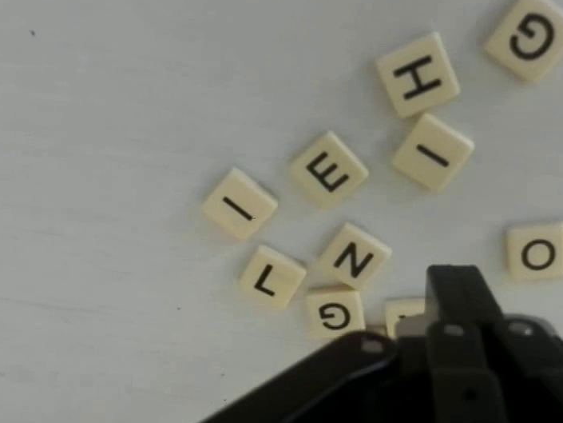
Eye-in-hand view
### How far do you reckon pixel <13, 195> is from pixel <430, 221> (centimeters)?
13.6 centimeters

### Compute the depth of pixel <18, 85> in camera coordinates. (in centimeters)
18.5 centimeters

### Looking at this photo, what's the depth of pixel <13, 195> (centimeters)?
20.4 centimeters

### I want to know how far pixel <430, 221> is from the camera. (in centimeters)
18.4 centimeters

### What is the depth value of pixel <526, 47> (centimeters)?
15.2 centimeters

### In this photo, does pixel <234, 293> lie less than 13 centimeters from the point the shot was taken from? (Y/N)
N

